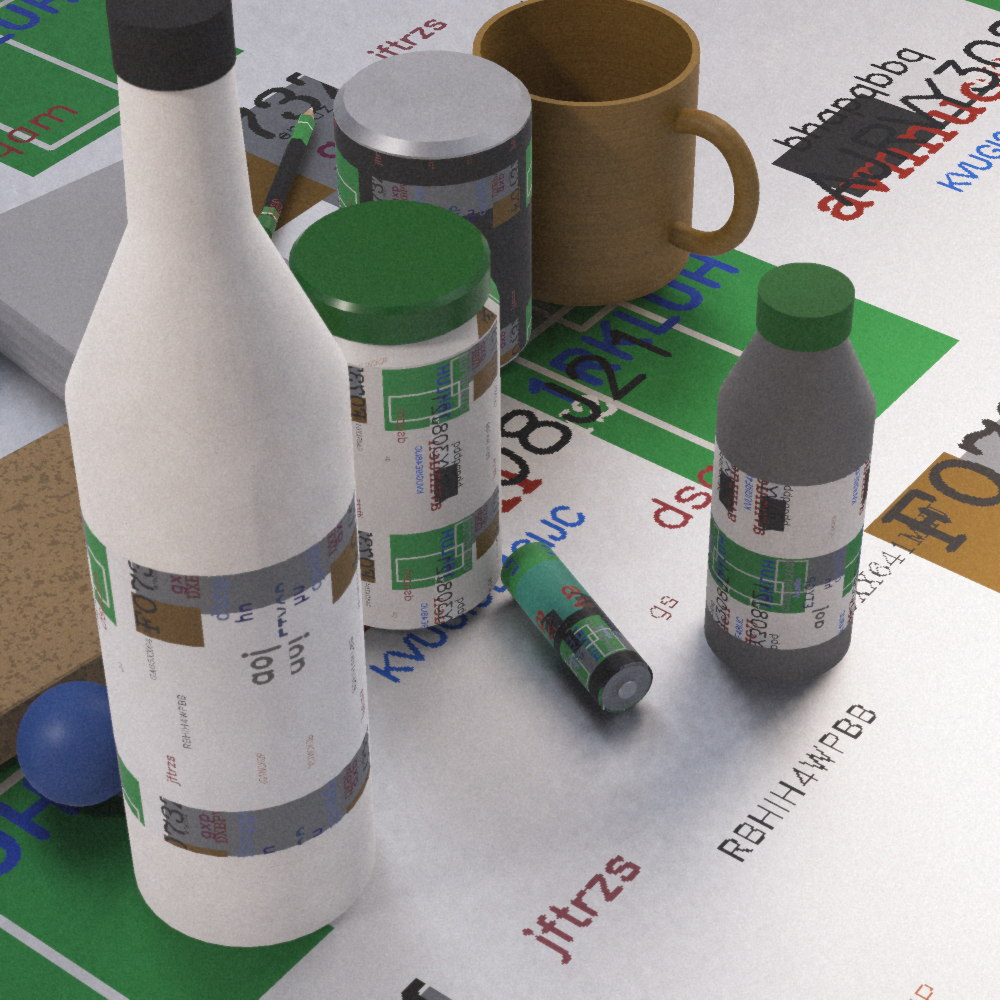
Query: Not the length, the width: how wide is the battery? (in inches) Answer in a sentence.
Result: A grasp on the battery requires a jaw opening of about 0.8 inches.
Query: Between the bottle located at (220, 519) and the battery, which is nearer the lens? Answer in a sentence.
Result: Of the two, the battery and the bottle located at (220, 519), the one nearest the camera is the bottle.
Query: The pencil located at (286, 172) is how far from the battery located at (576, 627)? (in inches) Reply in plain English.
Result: Straight-line distance, the battery located at (576, 627) to the pencil located at (286, 172): 12.8 inches.
